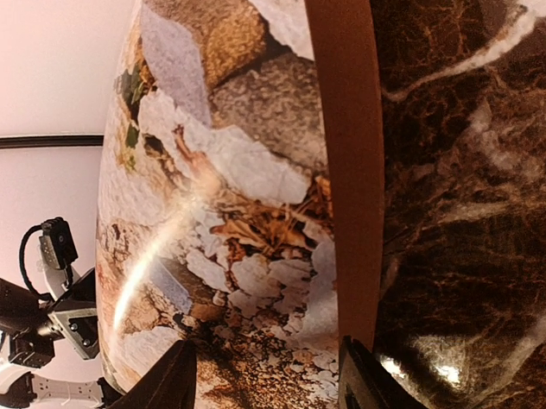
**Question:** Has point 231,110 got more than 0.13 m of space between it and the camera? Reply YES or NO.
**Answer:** NO.

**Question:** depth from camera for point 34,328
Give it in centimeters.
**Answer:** 27.4 cm.

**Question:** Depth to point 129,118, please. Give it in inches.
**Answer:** 3.5 in.

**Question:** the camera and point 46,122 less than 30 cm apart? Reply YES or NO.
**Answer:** NO.

